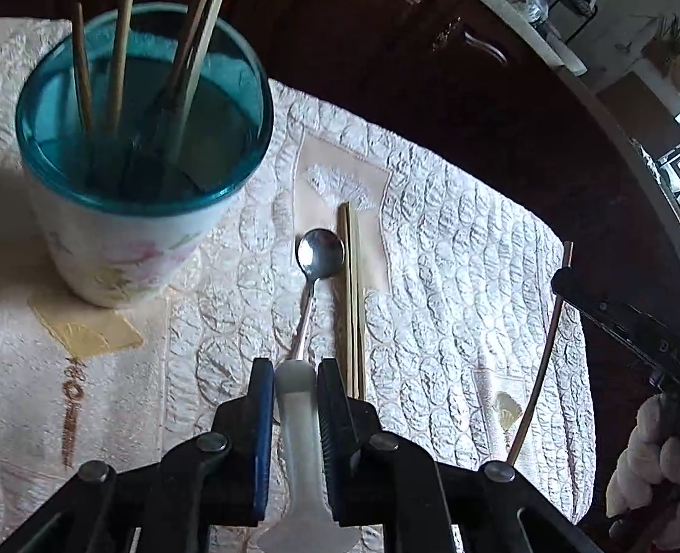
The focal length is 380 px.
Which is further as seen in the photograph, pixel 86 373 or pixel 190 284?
pixel 190 284

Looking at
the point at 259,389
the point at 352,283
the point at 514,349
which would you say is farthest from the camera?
the point at 514,349

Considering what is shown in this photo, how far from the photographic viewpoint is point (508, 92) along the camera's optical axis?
37.37 inches

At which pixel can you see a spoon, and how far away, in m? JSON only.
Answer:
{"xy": [318, 253], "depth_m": 0.305}

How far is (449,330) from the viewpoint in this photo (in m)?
0.364

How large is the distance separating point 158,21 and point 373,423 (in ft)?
0.682

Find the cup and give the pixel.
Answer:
(141, 194)

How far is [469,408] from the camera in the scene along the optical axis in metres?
0.329

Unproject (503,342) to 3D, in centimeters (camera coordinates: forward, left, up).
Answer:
(41.3, -19.3, -7.6)

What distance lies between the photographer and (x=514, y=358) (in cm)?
40.3

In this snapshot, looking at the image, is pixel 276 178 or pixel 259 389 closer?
pixel 259 389

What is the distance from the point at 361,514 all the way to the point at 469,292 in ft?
1.214

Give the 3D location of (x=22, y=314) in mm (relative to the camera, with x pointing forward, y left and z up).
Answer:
(160, 178, -22)

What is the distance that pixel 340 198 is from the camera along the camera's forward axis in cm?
35.4

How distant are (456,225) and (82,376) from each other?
0.392 meters

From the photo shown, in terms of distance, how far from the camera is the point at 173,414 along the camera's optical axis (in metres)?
0.191

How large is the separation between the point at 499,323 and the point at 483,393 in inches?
4.35

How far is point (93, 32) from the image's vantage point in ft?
0.421

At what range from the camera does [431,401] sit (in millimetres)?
308
